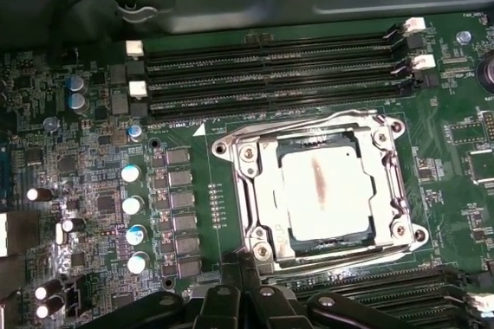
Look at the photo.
The silver cpu cover at (324, 205) is roughly 3.3 inches across.
The straight-line distance between the silver cpu cover at (324, 205) and the green circuit board at (447, 141) is 3.2 inches.
